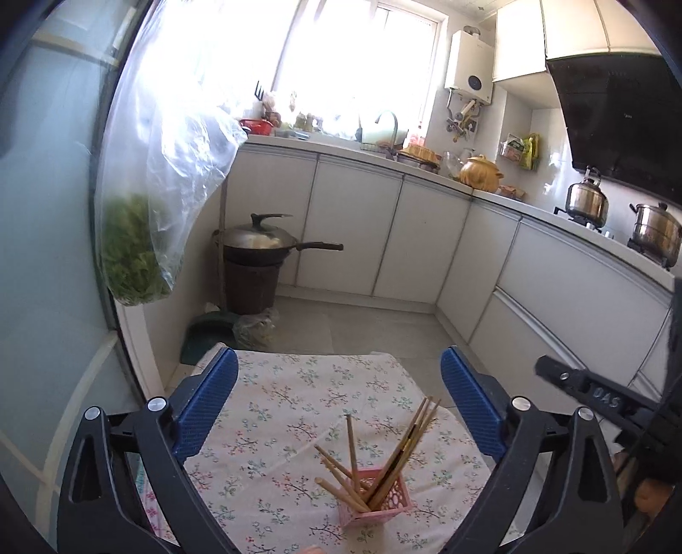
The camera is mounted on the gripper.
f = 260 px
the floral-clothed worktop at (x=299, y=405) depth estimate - 46.5 centimeters
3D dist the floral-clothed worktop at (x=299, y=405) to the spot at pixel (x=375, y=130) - 145.4 centimeters
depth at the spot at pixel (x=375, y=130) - 135.5 centimeters
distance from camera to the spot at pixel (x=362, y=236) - 123.6 centimeters
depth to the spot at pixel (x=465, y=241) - 124.7 centimeters
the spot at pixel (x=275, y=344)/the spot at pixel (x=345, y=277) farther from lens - The spot at pixel (x=345, y=277)
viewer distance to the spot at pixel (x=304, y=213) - 115.1 centimeters
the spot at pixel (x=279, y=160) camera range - 103.5 centimeters
